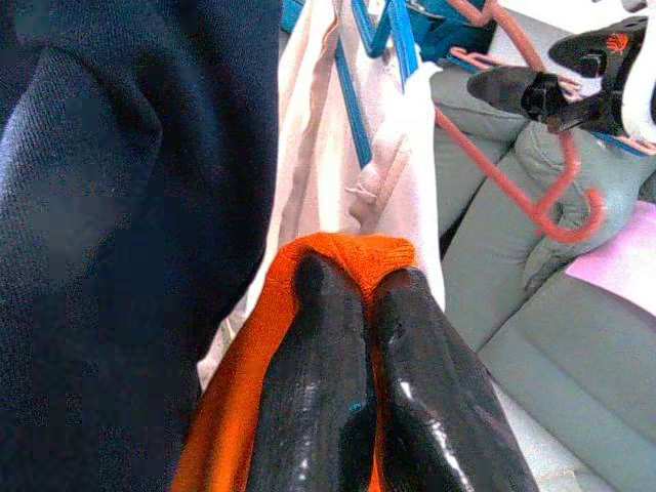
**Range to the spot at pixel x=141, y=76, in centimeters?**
about 9.0cm

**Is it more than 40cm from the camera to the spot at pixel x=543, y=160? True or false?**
true

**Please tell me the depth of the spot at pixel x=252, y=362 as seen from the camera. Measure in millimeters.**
about 98mm

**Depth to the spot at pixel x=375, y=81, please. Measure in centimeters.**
about 25.2cm

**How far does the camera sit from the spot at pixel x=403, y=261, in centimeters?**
about 8.2cm

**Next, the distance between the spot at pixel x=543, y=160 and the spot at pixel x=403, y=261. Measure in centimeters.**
about 72.5cm

